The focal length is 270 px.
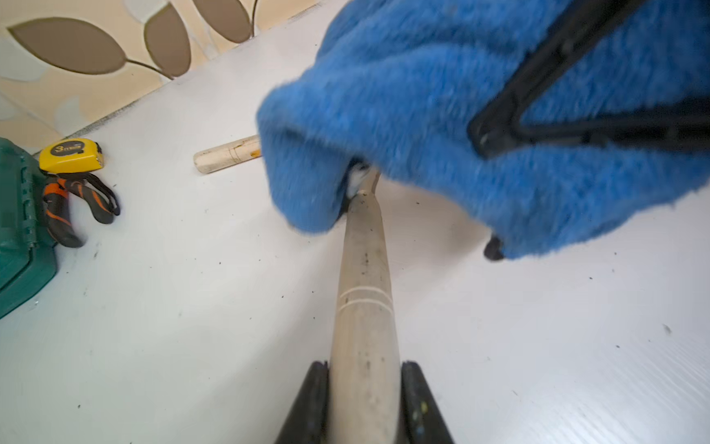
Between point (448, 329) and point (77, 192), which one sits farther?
point (77, 192)

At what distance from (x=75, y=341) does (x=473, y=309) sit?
35.5cm

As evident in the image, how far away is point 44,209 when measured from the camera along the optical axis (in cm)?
33.3

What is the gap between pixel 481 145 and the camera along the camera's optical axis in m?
0.093

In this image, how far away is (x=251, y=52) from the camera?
19.17 inches

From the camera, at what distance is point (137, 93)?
484 mm

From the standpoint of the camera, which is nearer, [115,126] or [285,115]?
[285,115]

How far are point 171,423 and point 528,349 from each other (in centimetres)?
26.7

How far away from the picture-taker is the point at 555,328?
0.189 meters

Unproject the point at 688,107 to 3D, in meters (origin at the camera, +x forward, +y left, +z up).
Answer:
(0.069, -0.090, 0.029)

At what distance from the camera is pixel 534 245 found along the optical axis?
0.103 m

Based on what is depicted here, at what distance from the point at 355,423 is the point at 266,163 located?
0.107 m

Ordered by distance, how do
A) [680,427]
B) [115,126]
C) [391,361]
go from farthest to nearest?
[115,126]
[680,427]
[391,361]

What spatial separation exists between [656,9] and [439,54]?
0.056 m

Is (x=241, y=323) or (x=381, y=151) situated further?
(x=241, y=323)

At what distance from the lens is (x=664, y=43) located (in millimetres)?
70

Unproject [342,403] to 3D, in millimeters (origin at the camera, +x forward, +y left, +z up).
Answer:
(71, 3, -44)

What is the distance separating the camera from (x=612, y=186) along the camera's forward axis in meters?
0.086

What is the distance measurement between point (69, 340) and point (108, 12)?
0.429 m

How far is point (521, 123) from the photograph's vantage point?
0.288 feet

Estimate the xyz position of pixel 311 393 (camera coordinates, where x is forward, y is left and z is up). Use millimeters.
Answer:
(71, 11, -41)

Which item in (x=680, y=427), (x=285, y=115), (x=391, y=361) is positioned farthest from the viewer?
(x=680, y=427)

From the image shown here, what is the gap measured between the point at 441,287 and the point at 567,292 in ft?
0.302
